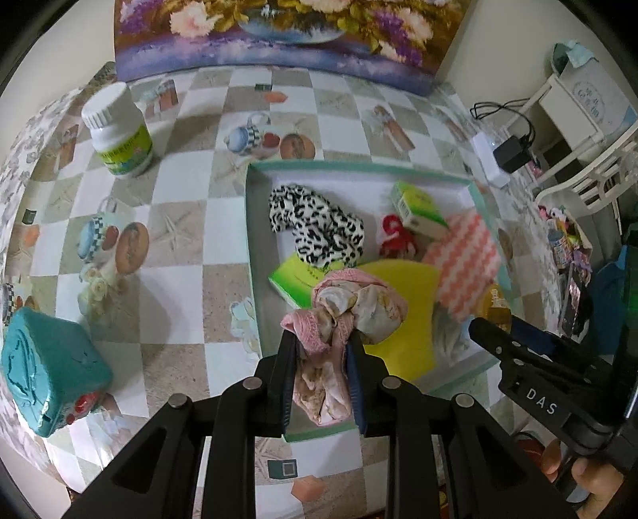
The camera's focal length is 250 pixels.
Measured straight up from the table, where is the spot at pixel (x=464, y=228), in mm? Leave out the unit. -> 43
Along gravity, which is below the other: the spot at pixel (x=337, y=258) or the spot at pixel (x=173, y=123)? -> spot at pixel (x=173, y=123)
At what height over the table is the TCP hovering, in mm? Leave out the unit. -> 72
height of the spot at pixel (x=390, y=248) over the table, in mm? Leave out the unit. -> 25
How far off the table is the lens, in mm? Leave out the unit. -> 203
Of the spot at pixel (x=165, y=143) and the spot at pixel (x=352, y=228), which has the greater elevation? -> spot at pixel (x=352, y=228)
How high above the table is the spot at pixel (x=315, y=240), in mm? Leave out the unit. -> 51
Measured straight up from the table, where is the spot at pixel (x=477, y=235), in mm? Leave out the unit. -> 53
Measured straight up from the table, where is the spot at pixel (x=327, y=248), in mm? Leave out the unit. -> 47
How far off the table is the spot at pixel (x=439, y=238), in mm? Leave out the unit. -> 34
